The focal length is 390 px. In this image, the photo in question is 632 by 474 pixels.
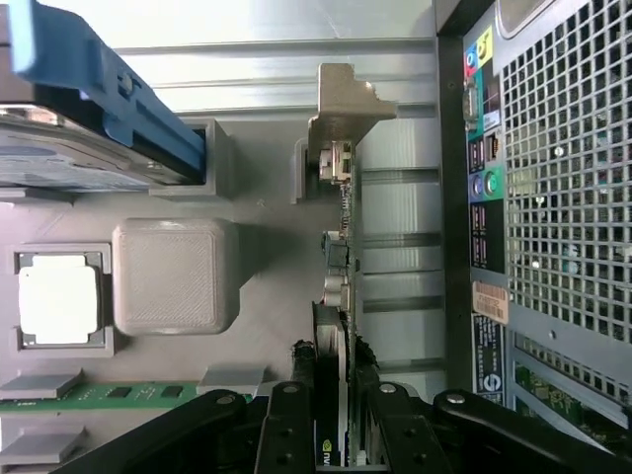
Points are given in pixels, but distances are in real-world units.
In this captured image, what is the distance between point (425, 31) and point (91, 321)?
0.260m

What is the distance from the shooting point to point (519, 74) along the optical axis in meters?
0.169

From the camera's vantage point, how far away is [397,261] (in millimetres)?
242

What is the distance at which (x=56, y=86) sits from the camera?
0.079 metres

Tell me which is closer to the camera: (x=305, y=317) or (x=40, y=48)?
(x=40, y=48)

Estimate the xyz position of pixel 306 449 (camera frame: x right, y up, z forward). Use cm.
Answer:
(-0.2, -4.1, 7.6)

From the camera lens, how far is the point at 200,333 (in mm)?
95

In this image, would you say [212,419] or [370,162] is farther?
[370,162]

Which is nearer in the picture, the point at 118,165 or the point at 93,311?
the point at 118,165

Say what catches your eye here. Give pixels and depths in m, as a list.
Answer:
- upright gpu (341,247): 0.150 m

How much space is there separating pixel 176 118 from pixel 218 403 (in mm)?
109

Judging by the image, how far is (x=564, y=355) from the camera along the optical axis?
14.8cm

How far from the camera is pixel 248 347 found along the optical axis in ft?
0.773

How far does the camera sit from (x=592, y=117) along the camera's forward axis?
0.128m

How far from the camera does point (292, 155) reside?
0.232m

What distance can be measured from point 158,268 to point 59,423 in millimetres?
208

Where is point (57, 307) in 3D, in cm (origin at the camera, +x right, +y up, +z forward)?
(-14.3, -3.7, 21.4)

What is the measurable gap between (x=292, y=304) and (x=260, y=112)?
0.390 ft
